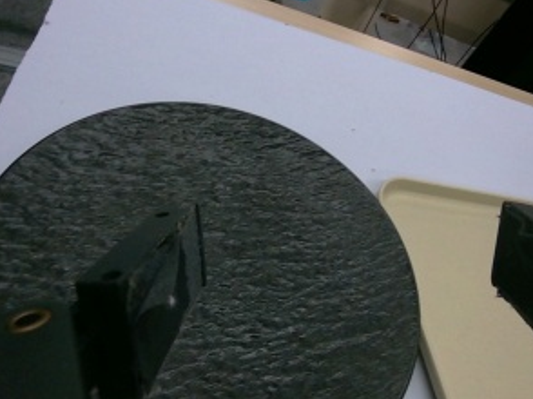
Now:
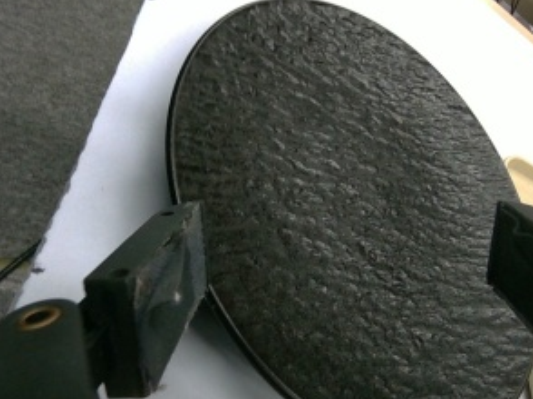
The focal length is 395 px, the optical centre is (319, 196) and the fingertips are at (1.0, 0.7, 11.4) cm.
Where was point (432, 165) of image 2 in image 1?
[292, 212]
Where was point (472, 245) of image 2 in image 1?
[343, 277]
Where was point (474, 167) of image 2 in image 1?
[338, 202]
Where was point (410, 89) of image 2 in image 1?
[259, 150]
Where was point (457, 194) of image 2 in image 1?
[324, 232]
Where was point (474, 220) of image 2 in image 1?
[344, 252]
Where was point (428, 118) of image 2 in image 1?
[283, 171]
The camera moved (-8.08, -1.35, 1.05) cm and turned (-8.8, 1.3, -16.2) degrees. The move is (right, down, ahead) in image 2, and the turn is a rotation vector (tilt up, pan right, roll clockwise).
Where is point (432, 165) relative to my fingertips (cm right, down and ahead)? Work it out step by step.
Same point in image 1: (292, 212)
Lens distortion: small
With the camera's turn undone = (292, 212) rotated by (8.8, -1.3, 16.2) degrees = (288, 142)
Parallax in x = 288 - 432 = -144 px
Pixels from centre = 288 - 319 = -31 px
Depth = (focal length * move right - pixels from centre * move ahead) / parallax = (395 * (-8.08) - (-31) * 1.05) / (-144) = (-3191.6 - (-32.55)) / (-144) = -3159.05 / (-144) = 21.9 cm
Right of the camera = (x - centre x) * depth / focal length = (432 - 319) * 21.9 / 395 = 6.3 cm
Down from the camera = (y - centre y) * depth / focal length = (165 - 196) * 21.9 / 395 = -1.7 cm
Offset = (right, down, depth) - fingertips = (6.3, -1.7, 21.9) - (1.0, 0.7, 11.4) = (5.3, -2.4, 10.5) cm
Between the fingers? no
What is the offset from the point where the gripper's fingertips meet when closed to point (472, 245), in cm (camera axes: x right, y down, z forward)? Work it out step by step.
Same point in image 1: (343, 277)
Lens distortion: small
With the camera's turn undone = (343, 277) rotated by (8.8, -1.3, 16.2) degrees = (319, 218)
Parallax in x = 319 - 472 = -153 px
Pixels from centre = 319 - 319 = 0 px
Depth = (focal length * move right - pixels from centre * move ahead) / parallax = (395 * (-8.08) - 0 * 1.05) / (-153) = (-3191.6 - 0) / (-153) = -3191.6 / (-153) = 20.9 cm
Right of the camera = (x - centre x) * depth / focal length = (472 - 319) * 20.9 / 395 = 8.1 cm
Down from the camera = (y - centre y) * depth / focal length = (245 - 196) * 20.9 / 395 = 2.6 cm
Offset = (right, down, depth) - fingertips = (8.1, 2.6, 20.9) - (1.0, 0.7, 11.4) = (7.1, 1.9, 9.5) cm
Between the fingers? no
